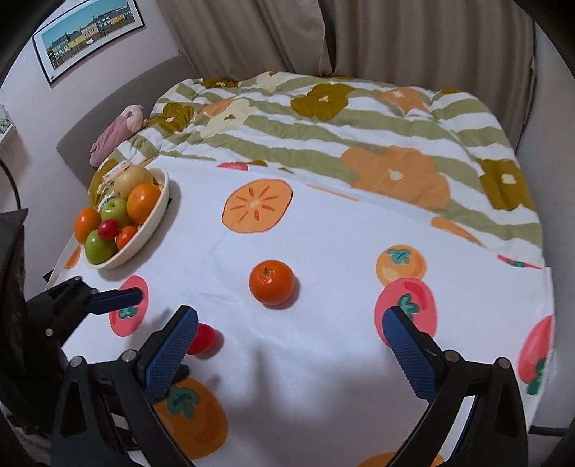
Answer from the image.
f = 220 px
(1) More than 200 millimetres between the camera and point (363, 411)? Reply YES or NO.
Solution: NO
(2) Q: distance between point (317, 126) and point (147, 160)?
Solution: The distance is about 76.0 centimetres.
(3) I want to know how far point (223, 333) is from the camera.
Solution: It's 17.8 centimetres away.
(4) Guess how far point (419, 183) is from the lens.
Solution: Around 42.2 centimetres.
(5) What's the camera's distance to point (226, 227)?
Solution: 24.0 centimetres.
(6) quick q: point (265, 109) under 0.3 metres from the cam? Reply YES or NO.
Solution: NO
